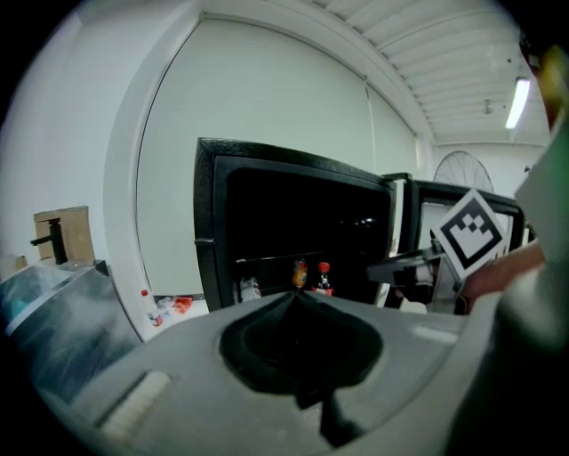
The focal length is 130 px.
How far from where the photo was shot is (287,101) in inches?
25.70

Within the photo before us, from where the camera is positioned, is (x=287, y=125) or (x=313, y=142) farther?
(x=313, y=142)

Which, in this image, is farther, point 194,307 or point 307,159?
point 194,307

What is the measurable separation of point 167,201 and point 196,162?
636 millimetres

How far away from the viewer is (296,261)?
1.604 feet

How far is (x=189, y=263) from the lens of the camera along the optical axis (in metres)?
0.606

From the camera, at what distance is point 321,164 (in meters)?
0.172

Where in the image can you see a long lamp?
(518, 103)

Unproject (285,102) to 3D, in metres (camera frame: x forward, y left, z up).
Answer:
(0.651, 0.024, 0.753)

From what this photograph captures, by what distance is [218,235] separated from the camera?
0.441 ft

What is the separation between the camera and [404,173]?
217mm

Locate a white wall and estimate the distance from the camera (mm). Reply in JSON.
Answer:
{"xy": [266, 124], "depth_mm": 635}

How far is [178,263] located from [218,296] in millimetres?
674

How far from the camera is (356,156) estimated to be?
942mm

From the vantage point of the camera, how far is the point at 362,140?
95.4 centimetres

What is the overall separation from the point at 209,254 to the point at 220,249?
13 mm

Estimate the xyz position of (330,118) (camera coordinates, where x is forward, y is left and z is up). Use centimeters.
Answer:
(79.0, -29.1, 77.6)

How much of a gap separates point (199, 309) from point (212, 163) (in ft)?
2.889

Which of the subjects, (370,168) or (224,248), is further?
(370,168)
